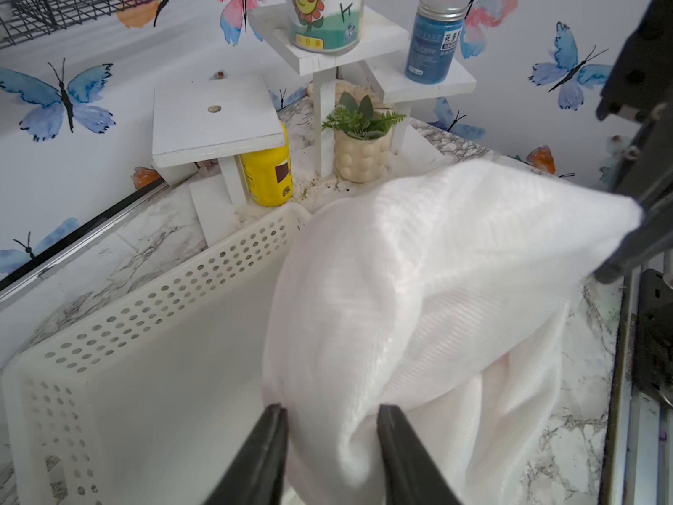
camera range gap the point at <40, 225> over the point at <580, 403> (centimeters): 8
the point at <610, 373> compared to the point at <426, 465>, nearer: point at <426, 465>
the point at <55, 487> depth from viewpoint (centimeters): 24
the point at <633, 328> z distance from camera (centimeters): 40
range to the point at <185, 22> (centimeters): 46
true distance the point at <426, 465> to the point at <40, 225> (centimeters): 59
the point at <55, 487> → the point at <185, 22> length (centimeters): 58
